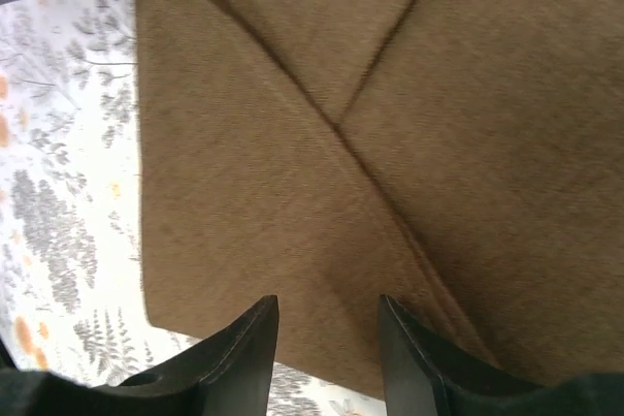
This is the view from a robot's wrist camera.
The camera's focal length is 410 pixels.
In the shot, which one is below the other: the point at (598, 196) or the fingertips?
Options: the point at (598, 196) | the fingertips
the fingertips
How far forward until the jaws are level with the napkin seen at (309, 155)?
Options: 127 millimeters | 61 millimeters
61 millimeters
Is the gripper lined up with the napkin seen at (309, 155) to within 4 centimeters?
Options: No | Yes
Yes
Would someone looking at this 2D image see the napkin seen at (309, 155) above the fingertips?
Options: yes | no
yes
